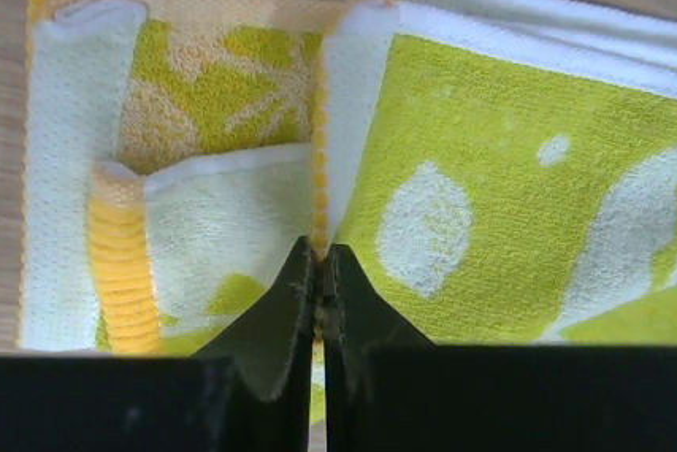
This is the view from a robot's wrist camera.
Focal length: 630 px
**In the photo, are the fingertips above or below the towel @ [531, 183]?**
below

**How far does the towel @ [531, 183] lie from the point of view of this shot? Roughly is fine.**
176 millimeters

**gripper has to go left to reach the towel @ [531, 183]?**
no

